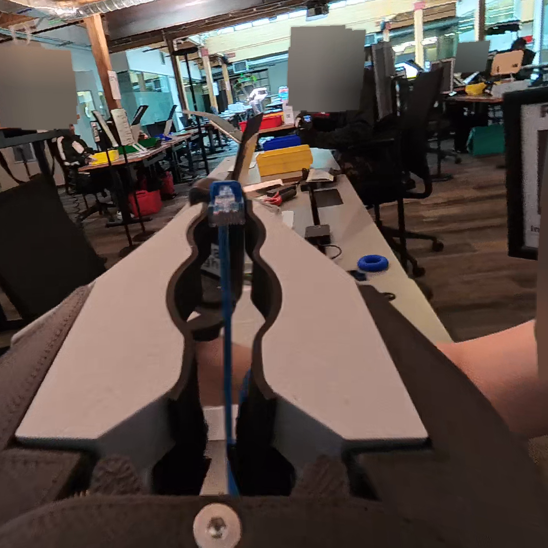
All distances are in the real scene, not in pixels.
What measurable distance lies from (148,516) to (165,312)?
4.1 centimetres

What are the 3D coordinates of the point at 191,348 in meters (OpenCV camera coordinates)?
(-0.016, 0.014, 0.080)

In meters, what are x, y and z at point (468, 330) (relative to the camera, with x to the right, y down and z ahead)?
(0.809, 0.230, 1.869)

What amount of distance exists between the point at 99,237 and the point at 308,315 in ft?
14.99

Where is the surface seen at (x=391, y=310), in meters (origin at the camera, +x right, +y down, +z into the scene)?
(0.024, 0.008, 0.092)

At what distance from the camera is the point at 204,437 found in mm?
491

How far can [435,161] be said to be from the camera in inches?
190.26

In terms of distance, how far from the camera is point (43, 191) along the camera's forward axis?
3.982 feet

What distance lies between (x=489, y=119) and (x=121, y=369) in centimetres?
601.0

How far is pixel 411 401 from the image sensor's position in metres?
0.07

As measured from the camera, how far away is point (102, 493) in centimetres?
5.7

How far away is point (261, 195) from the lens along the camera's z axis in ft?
6.08

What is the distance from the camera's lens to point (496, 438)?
70 millimetres

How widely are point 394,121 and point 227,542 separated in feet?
7.14

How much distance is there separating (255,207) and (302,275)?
0.121ft

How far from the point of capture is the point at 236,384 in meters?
0.41

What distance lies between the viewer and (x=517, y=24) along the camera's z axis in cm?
505.3
